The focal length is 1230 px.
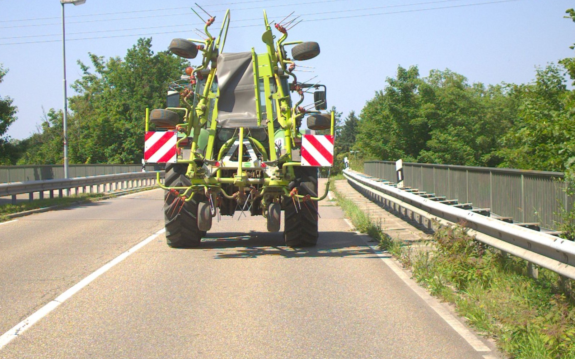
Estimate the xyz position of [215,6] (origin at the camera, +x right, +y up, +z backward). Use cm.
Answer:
(-97, 234, -1668)

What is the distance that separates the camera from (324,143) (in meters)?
15.8

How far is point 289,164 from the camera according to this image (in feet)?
54.1

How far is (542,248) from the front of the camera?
35.5 ft

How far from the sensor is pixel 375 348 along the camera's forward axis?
9123 millimetres

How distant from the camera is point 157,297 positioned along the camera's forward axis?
12.1 m

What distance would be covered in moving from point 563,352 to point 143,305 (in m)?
4.65

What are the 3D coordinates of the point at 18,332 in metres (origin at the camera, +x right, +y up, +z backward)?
(-2.14, -1.21, -9.80)

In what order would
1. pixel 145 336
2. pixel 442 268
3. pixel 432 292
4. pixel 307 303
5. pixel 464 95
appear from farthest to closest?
pixel 464 95
pixel 442 268
pixel 432 292
pixel 307 303
pixel 145 336

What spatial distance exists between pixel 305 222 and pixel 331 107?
6.64 feet

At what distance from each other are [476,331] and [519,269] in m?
2.64

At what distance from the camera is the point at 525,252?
37.0ft

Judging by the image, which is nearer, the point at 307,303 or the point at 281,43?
the point at 307,303

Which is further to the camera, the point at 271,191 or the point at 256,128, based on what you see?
the point at 256,128

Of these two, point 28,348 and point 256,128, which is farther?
point 256,128

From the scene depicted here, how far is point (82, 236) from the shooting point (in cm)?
2017

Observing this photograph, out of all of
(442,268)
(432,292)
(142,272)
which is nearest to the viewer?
(432,292)

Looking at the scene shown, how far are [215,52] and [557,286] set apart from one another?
22.4 feet

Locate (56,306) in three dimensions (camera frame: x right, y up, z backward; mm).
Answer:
(-2115, -1159, -11262)

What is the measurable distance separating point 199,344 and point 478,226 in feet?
19.0

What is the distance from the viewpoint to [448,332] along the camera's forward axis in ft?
32.4

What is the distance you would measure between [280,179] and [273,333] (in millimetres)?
6654

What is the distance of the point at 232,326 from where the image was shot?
10122 mm
